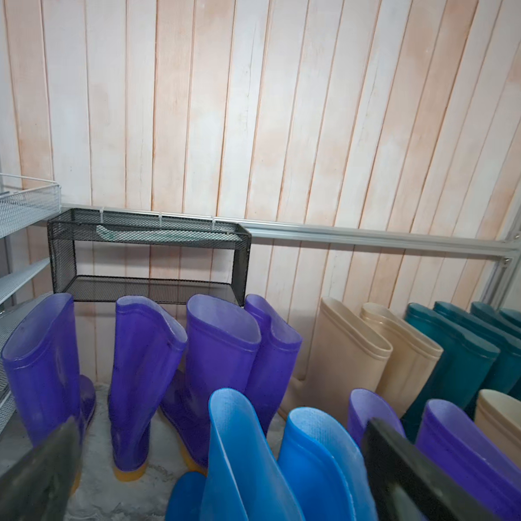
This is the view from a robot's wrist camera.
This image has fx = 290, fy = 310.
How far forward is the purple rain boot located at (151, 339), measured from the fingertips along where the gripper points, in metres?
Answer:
0.300 metres
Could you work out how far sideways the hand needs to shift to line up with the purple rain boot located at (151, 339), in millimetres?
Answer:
left 109 millimetres
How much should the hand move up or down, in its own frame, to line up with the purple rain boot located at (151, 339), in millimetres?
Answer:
down 216 millimetres
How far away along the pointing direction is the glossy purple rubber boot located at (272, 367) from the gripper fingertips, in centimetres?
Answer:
25.5 centimetres
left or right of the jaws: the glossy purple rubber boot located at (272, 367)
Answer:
right
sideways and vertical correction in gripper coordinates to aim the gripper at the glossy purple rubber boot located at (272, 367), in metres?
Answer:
right 0.076 metres; down 0.228 metres
